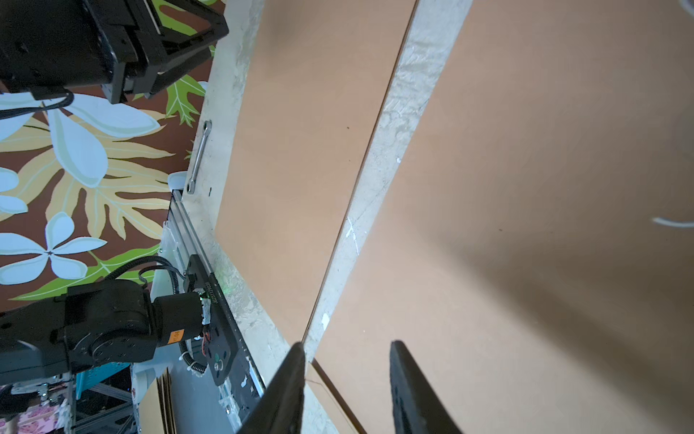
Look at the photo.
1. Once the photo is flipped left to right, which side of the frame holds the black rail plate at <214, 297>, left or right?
Right
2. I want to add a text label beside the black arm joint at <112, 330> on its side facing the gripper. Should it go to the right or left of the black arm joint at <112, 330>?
Right
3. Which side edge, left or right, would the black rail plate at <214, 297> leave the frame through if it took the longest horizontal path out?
Right
